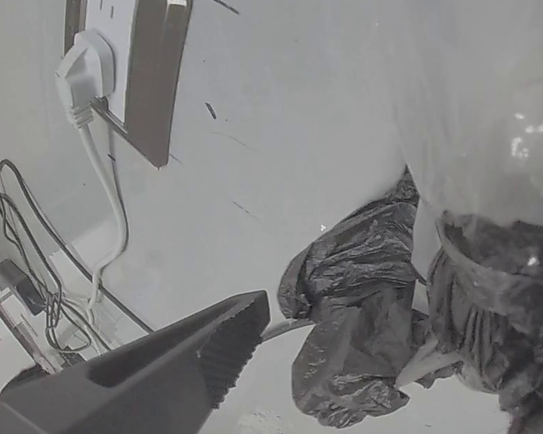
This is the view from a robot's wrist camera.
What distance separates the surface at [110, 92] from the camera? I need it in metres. I'd estimate 0.224 metres.
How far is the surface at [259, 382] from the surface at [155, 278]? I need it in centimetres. Just about 13.4 centimetres.
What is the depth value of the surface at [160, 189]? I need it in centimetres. Its depth is about 25.4 centimetres.
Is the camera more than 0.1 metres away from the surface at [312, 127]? Yep.
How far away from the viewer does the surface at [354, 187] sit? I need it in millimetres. Close to 157 millimetres.
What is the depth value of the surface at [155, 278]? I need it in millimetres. Its depth is about 342 millimetres.
